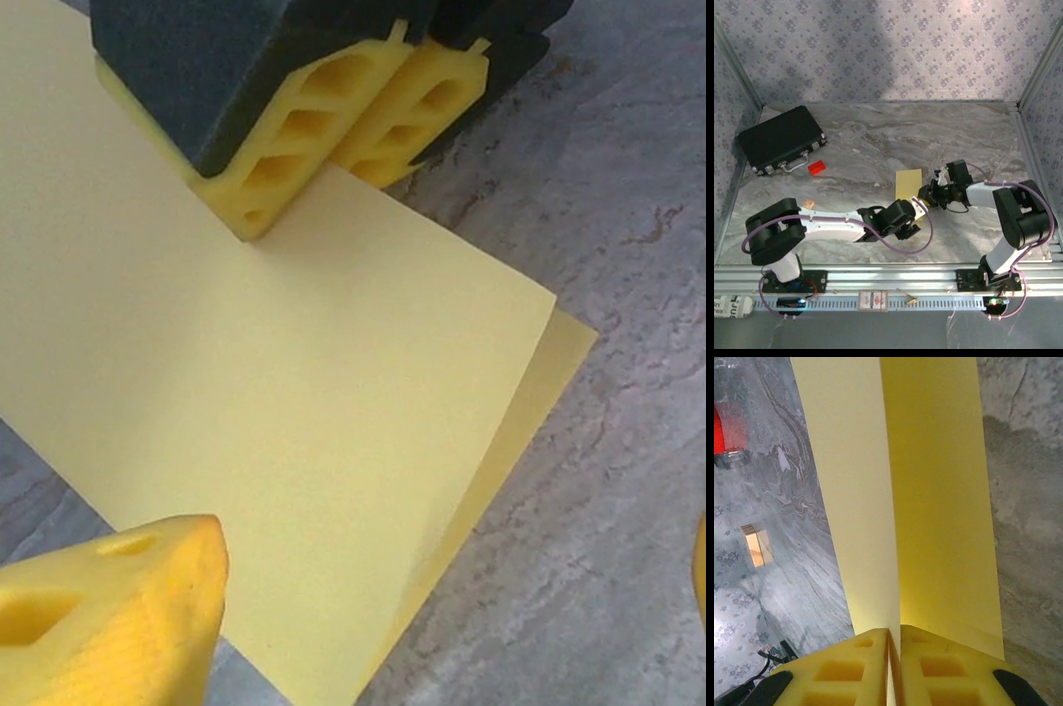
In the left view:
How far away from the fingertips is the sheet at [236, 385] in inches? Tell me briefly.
Around 2.7 inches to the sheet at [236, 385].
